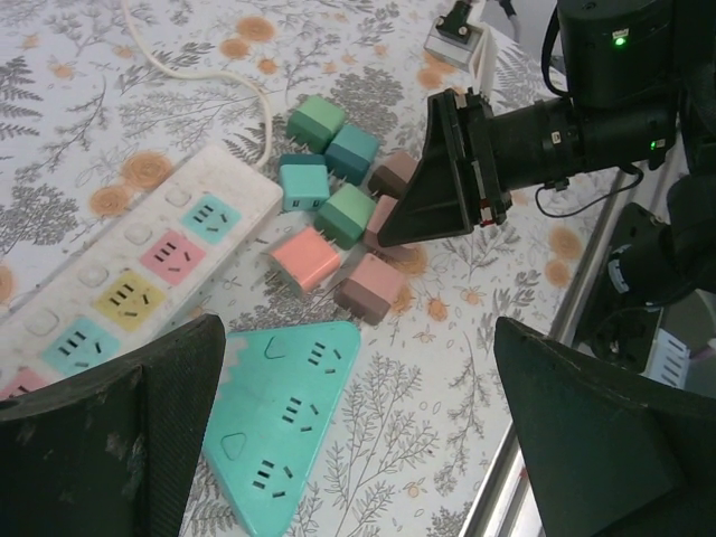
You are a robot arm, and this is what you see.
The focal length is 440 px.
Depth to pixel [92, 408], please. 7.7 cm
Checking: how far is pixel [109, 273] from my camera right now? 30.1 cm
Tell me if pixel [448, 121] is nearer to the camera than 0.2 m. no
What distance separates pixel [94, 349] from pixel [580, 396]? 28.6 cm
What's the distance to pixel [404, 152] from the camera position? 41.8 cm
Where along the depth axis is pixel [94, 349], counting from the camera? 27.9 cm
